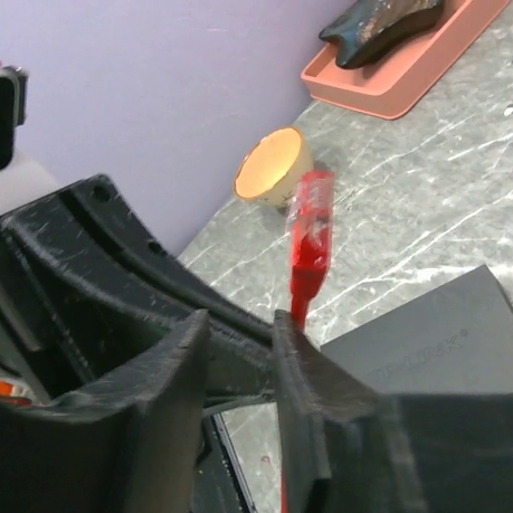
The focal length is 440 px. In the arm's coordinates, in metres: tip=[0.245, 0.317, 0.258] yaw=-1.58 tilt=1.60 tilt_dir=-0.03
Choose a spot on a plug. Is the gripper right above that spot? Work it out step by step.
Plug: pixel (311, 235)
Going straight down, the gripper lands at: (502, 482)
Gap right in the picture ≈ 0.050 m (measured parallel to the ground, though from here the point appears left of the landing spot)
Gap up in the picture ≈ -0.015 m (measured parallel to the ground, though from here the point appears above the landing spot)
Picture right, in the arm's axes = (cos(yaw), sin(yaw)) = (cos(-1.58), sin(-1.58)) = (-0.009, -1.000)
Picture up, in the arm's axes = (-sin(yaw), cos(yaw)) = (1.000, -0.009)
Move = gap right * picture right + gap up * picture up = 0.050 * (-0.009, -1.000) + (-0.015) * (1.000, -0.009) = (-0.015, -0.050) m
Goal = tip + move = (0.245, 0.317) + (-0.015, -0.050) = (0.230, 0.267) m
Length of the move = sqrt((-0.015)^2 + (-0.050)^2) = 0.052 m
Lined up (within 0.02 m)? 0.052 >= 0.02, so no
